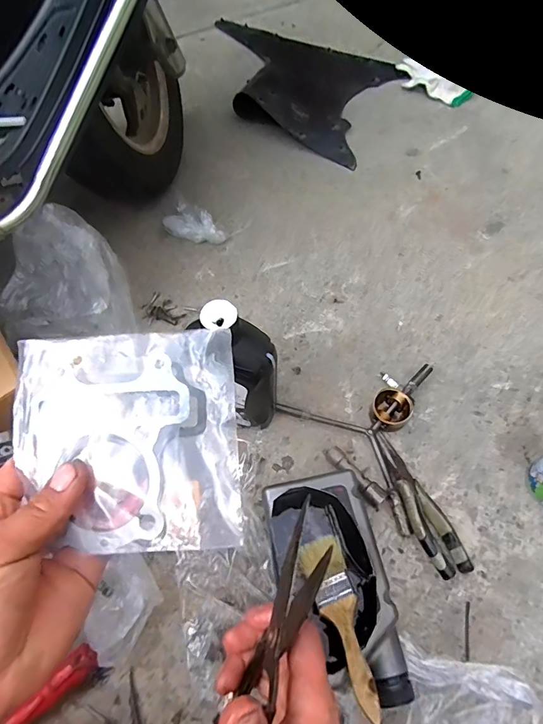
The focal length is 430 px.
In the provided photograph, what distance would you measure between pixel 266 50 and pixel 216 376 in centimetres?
111.1

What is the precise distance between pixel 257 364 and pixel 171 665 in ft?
1.12

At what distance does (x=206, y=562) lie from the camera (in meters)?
0.51

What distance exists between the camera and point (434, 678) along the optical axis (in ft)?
1.47

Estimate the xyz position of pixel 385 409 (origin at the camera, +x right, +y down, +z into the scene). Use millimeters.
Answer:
(157, 65, 593)

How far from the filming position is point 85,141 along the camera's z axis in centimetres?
62.9

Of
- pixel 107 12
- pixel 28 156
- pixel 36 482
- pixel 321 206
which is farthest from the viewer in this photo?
pixel 321 206

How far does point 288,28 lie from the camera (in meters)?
1.13

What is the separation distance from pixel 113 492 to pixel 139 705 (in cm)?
33.4

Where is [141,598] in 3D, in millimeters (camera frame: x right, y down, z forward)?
(-143, 259, 472)

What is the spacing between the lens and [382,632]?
430 mm

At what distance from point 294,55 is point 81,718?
129.4cm

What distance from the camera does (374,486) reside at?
1.756 feet

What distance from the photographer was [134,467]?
27.0 cm

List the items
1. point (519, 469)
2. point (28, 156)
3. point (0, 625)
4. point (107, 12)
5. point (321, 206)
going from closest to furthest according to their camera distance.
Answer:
point (0, 625), point (107, 12), point (28, 156), point (519, 469), point (321, 206)

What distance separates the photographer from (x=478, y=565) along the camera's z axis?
20.26 inches

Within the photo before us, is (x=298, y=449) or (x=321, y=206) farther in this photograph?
(x=321, y=206)

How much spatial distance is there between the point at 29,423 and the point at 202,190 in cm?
65.3

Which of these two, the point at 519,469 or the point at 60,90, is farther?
the point at 519,469

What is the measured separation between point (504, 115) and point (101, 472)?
3.496 feet

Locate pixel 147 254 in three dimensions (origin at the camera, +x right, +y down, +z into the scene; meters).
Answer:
(-0.216, -0.188, 0.751)

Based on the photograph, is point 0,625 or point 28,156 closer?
point 0,625

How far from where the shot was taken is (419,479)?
0.56m
